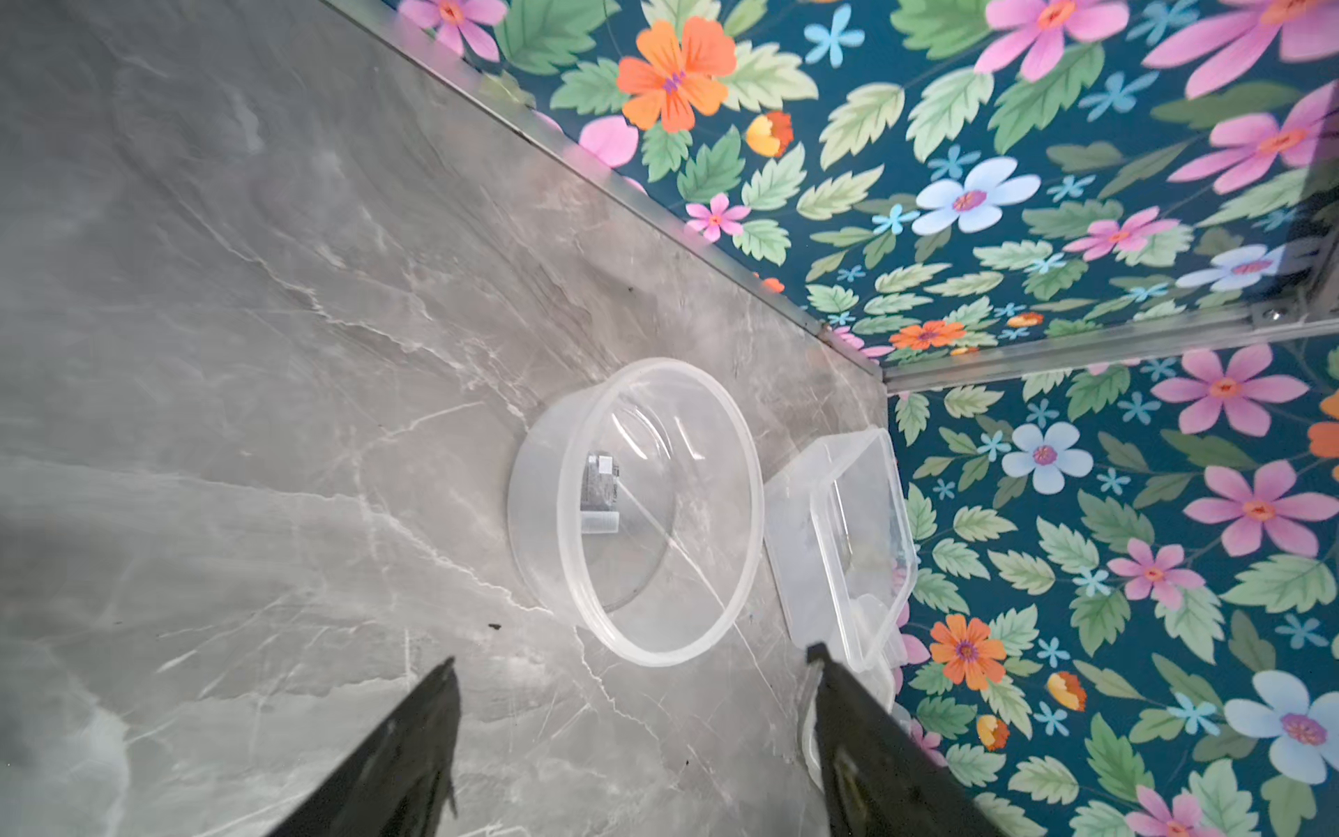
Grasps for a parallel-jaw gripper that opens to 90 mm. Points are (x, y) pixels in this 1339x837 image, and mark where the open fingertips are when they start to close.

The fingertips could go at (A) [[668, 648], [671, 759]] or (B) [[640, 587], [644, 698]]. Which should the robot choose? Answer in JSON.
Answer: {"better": "B", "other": "finger_hits_object"}

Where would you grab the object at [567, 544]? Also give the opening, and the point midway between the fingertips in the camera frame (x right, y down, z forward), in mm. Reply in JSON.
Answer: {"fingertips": [[658, 405], [659, 355]], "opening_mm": 31, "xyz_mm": [7, -25, 304]}

